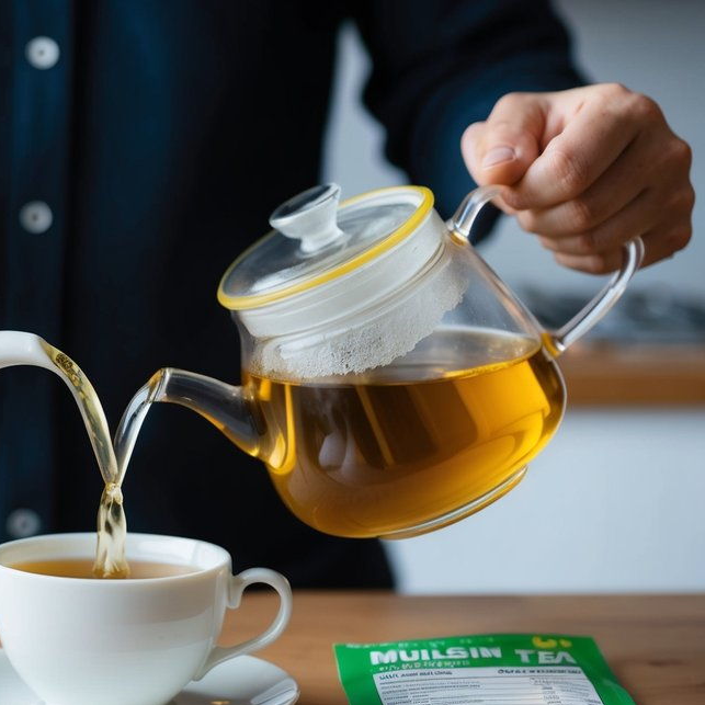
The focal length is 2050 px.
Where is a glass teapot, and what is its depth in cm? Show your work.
Position in the image: (381, 364)
Edge pixels: (154, 376), (556, 364)
Apparent span = sqrt((556 - 154)^2 + (376 - 364)^2) = 402 px
True span ≈ 16.1 cm
Depth = focal length * true span / apparent span = 2050 * 16.1 / 402 = 82.1 cm
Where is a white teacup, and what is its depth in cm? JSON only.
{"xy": [118, 623], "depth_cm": 79.7}
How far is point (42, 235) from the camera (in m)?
1.108
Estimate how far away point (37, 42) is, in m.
1.083
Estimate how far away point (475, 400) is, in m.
0.811
